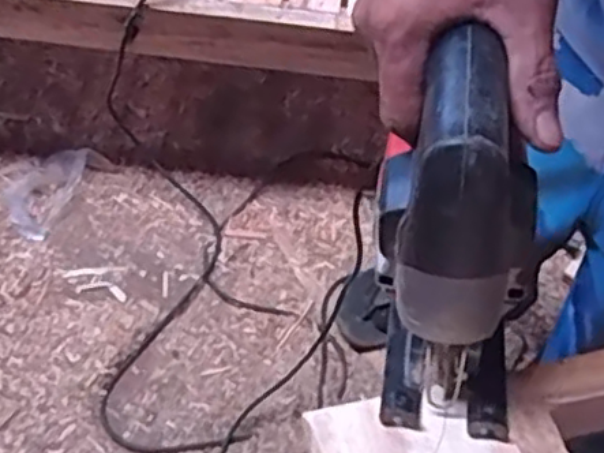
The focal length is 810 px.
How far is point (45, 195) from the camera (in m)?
1.290
